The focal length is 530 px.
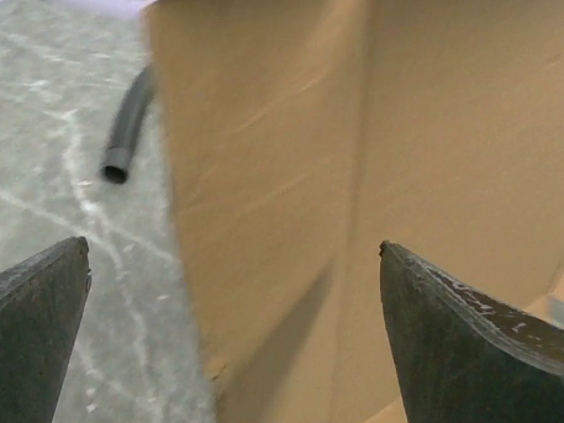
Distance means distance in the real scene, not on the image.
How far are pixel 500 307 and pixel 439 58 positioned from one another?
85 millimetres

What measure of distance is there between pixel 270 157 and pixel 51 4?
70.6 cm

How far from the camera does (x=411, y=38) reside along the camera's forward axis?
144 millimetres

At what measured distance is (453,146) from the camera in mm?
190

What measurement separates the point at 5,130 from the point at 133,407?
306 millimetres

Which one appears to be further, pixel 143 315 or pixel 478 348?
pixel 143 315

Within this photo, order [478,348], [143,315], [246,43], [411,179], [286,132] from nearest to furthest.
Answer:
[478,348], [246,43], [286,132], [411,179], [143,315]

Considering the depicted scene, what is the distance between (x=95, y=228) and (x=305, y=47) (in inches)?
13.46

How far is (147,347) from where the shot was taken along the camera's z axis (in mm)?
354

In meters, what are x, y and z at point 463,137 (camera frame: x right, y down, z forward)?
(0.064, -0.026, 0.190)

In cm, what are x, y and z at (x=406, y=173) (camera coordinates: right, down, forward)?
(4.2, -1.3, 18.1)

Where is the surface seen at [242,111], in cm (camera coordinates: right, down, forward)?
(-0.9, -2.2, 11.8)

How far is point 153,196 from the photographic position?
0.46 m

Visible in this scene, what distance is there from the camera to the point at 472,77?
17.2cm

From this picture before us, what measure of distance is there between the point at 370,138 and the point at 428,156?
36 mm

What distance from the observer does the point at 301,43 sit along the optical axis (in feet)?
0.39

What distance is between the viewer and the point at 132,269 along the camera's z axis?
0.40 metres

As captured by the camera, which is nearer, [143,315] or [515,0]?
[515,0]

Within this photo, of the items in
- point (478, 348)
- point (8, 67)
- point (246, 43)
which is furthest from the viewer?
point (8, 67)

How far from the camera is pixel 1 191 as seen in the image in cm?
42.5

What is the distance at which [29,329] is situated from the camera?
0.357ft

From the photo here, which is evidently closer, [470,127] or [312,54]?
[312,54]
